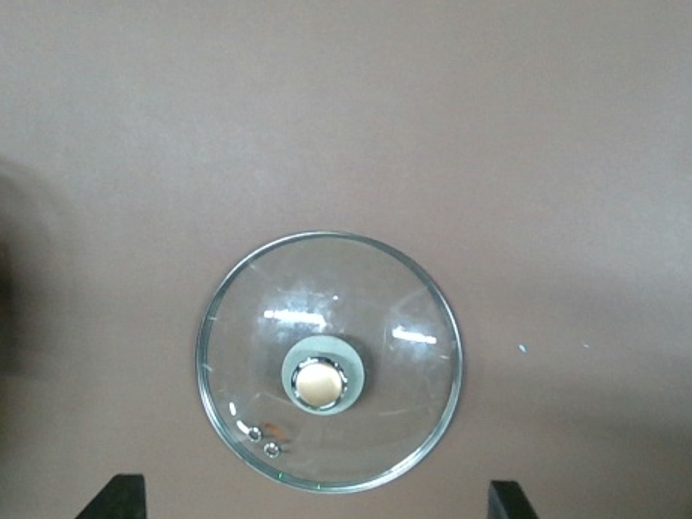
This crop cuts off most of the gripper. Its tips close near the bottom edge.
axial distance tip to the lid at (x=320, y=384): 0.305 meters
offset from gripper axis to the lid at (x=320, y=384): left by 0.018 meters, then down by 0.040 meters
